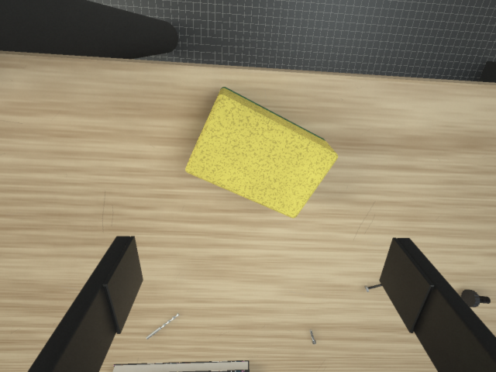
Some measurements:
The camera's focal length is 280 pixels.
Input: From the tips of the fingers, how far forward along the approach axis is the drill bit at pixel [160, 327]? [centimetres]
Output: 13.9 centimetres along the approach axis.
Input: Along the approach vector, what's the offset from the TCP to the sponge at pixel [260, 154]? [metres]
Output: 0.103 metres more.
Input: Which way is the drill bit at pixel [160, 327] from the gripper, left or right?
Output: The answer is left.
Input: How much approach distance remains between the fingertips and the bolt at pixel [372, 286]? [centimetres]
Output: About 14.0 centimetres.
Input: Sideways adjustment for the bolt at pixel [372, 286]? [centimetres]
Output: 13.8 centimetres right to line up with the bolt at pixel [372, 286].
